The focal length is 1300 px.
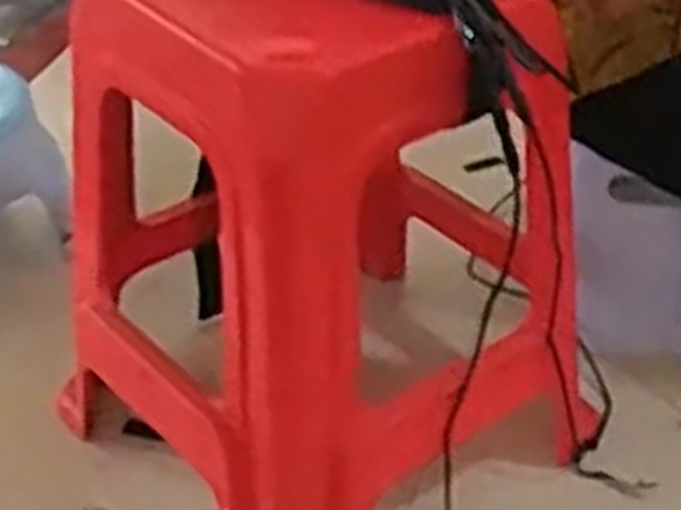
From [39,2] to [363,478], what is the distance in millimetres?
1149

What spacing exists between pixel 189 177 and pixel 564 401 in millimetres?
409

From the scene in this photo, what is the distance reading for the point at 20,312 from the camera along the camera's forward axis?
1.37 m

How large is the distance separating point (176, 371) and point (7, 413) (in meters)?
0.18

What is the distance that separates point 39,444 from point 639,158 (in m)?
0.65

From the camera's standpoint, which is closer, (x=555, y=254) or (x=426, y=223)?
(x=555, y=254)

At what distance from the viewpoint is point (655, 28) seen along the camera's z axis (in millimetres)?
1151

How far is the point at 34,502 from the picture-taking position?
47.75 inches

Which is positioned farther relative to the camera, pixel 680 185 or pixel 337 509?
pixel 680 185

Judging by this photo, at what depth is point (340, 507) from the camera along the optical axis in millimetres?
1045

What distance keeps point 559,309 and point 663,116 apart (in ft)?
0.92

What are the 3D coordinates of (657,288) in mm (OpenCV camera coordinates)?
(327, 34, 1322)

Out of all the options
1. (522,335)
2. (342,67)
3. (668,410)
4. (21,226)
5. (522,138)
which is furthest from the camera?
(21,226)

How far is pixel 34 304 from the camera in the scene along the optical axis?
1.40m

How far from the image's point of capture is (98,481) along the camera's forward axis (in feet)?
4.03

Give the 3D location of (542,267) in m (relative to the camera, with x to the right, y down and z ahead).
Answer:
(0.167, 0.010, 1.064)

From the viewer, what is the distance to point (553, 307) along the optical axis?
3.588 ft

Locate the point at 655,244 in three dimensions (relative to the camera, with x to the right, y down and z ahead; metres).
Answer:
(0.324, -0.011, 1.315)

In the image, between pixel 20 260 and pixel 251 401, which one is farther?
pixel 20 260

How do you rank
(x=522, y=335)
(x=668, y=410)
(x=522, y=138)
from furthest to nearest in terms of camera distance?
(x=668, y=410) → (x=522, y=335) → (x=522, y=138)

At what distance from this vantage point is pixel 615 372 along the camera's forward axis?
129.1 centimetres

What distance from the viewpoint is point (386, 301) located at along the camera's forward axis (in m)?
1.47

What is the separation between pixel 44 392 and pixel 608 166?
605 mm
